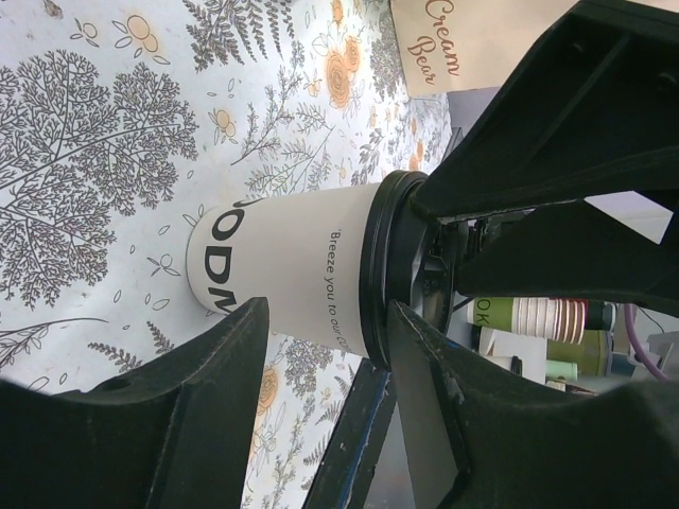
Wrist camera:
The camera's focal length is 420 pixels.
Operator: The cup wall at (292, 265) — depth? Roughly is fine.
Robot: 0.17 m
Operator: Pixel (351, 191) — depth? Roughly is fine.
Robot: 0.18 m
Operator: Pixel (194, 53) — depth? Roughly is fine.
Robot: 0.21 m
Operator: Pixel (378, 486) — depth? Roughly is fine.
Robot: 0.47 m
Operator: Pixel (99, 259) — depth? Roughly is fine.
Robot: 0.17 m
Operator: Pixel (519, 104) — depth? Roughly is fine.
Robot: 0.14 m
